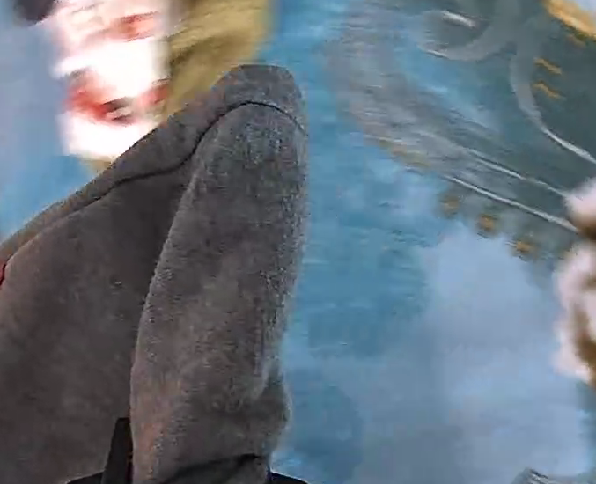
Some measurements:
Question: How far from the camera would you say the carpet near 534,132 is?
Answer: Somewhere near 31.4 cm.

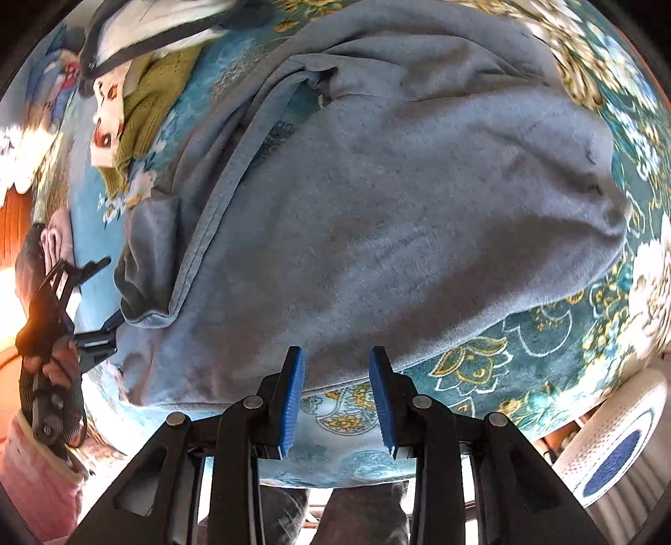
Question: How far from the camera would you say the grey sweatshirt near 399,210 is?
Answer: Somewhere near 16.2 cm.

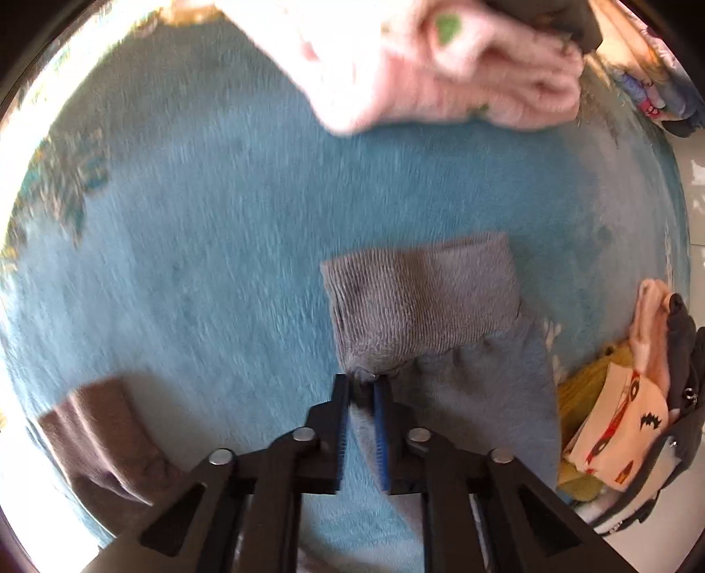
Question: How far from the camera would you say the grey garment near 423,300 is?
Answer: Somewhere near 12.6 cm.

